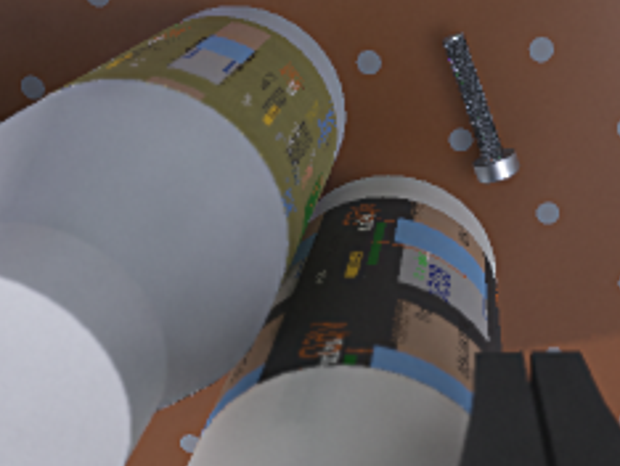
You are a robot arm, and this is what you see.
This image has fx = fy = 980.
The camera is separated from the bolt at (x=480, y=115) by 20.2 cm.
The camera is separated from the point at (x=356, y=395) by 12.7 cm.
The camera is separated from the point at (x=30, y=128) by 12.5 cm.
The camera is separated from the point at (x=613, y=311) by 21.9 cm.
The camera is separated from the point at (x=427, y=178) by 21.5 cm.
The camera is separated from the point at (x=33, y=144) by 12.2 cm.
